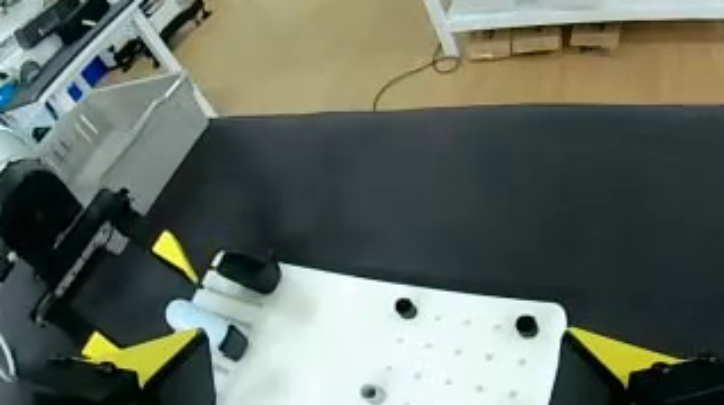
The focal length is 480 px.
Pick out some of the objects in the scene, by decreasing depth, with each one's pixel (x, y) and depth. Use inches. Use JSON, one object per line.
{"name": "cardboard box", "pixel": [495, 44], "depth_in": 69.1}
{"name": "cardboard box", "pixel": [524, 39], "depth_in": 66.4}
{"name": "cardboard box", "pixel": [595, 35], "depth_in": 60.5}

